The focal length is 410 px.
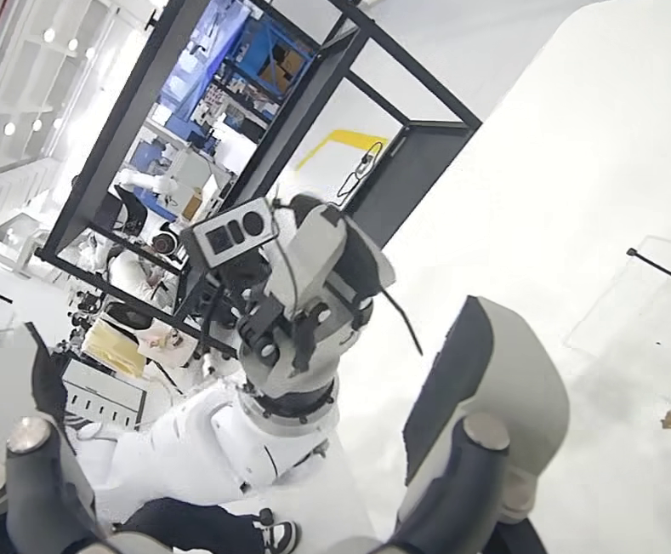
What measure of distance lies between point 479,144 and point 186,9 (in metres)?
0.586

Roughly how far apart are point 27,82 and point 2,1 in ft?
2.945

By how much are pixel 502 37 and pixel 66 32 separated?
4439 mm

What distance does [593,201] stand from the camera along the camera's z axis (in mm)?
401

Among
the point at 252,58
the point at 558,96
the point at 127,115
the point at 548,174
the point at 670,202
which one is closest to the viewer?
the point at 670,202

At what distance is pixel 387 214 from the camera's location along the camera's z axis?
1.038m

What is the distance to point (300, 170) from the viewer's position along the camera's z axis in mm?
3101

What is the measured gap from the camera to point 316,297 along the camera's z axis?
0.666ft

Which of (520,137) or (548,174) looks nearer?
(548,174)

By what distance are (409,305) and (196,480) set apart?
0.311 metres

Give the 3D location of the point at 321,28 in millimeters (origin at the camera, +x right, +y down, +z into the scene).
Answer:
(-90, -1649, 2663)

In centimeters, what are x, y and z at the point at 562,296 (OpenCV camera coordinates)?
(19.1, 1.6, 38.0)

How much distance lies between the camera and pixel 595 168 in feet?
1.365

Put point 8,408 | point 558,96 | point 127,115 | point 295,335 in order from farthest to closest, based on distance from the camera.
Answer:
point 127,115 → point 558,96 → point 295,335 → point 8,408

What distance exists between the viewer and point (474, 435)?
76 mm

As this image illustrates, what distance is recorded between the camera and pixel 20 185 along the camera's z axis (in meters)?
4.015

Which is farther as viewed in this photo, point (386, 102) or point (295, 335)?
point (386, 102)

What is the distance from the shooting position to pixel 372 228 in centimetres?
106.0

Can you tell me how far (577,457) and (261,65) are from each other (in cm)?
271.2

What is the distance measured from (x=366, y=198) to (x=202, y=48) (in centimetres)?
192.2

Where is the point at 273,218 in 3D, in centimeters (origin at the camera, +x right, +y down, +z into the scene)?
(-4.7, -4.4, 30.3)

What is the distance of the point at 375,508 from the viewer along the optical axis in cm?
41.6

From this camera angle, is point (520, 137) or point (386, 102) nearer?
point (520, 137)
